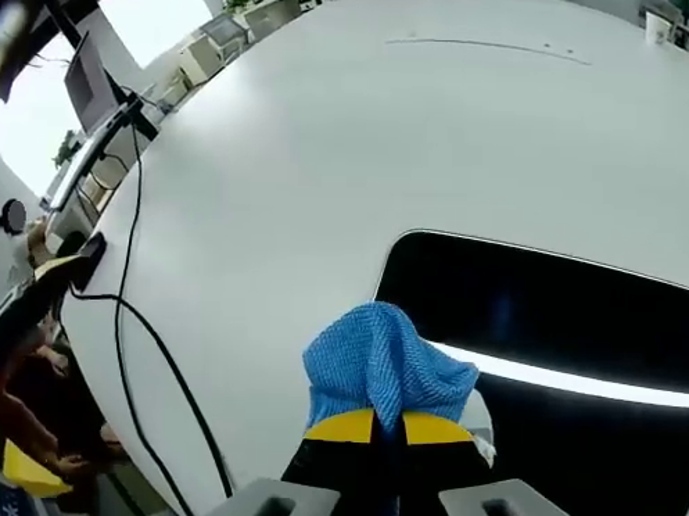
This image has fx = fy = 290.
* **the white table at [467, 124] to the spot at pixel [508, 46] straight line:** 9.0 inches
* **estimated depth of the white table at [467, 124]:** 8.3 inches
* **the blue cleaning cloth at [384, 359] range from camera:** 4.2 inches
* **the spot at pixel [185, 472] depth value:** 5.6 inches
